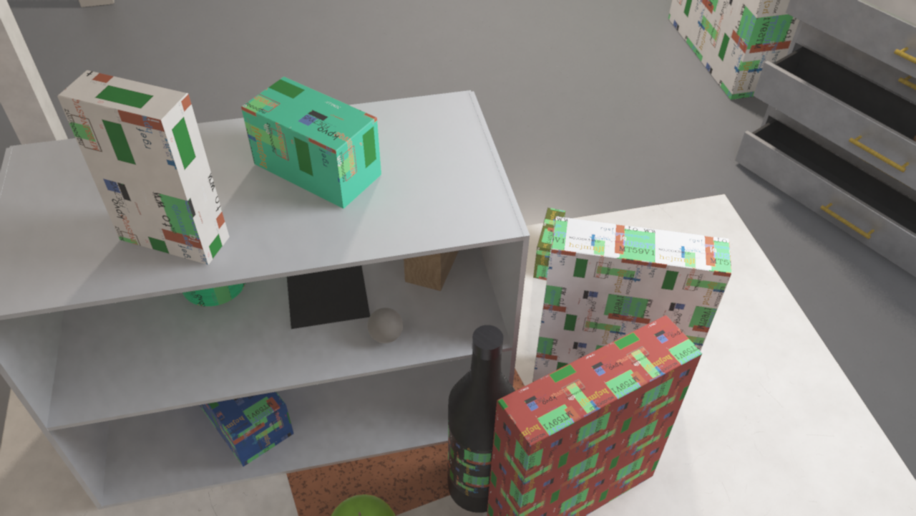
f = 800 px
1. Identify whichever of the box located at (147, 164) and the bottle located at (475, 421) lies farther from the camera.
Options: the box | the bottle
the bottle
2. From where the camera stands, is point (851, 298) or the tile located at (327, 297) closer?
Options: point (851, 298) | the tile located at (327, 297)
the tile located at (327, 297)
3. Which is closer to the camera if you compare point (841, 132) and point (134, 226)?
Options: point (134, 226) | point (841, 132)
point (134, 226)
